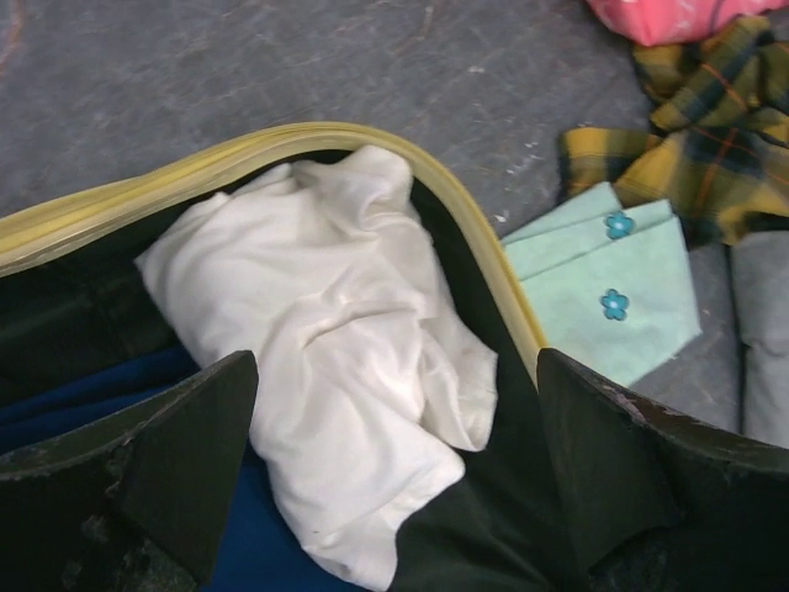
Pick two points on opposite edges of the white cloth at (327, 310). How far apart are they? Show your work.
Physical size ≈ 20.6 cm
Endpoints: (252, 184), (437, 494)
Size in pixels = √((437 − 252)² + (494 − 184)²) = 361 px
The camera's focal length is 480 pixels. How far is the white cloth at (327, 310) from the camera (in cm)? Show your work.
Distance from the camera = focal length × physical size ÷ size in pixels = 480 × 20.6 ÷ 361 = 27.4 cm
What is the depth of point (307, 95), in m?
0.359
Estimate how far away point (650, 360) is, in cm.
39.8
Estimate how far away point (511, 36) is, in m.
0.418
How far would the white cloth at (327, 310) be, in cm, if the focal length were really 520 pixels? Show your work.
Distance from the camera = focal length × physical size ÷ size in pixels = 520 × 20.6 ÷ 361 = 29.7 cm
